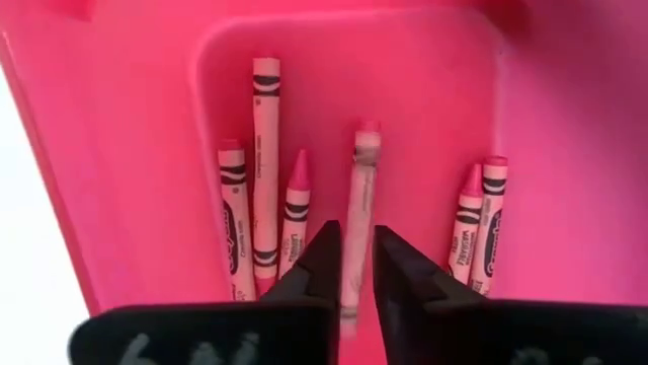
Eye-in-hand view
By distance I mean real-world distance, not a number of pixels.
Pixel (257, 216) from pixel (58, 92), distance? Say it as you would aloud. Three inches
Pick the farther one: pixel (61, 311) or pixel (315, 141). Pixel (61, 311)
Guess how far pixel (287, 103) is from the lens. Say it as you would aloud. Five inches
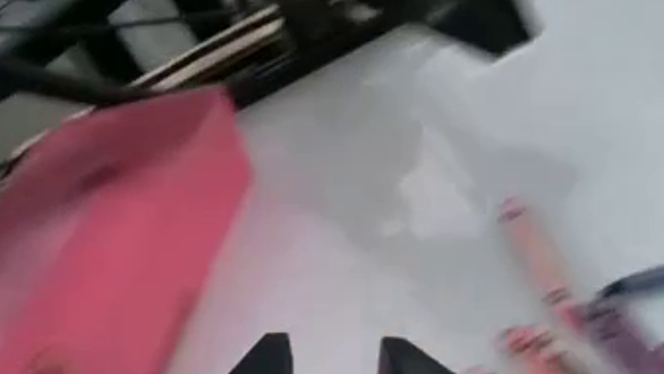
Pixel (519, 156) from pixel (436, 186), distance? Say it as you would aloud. Two inches
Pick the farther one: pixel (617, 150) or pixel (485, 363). Pixel (617, 150)
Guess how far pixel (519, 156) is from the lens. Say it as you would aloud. Sixteen inches
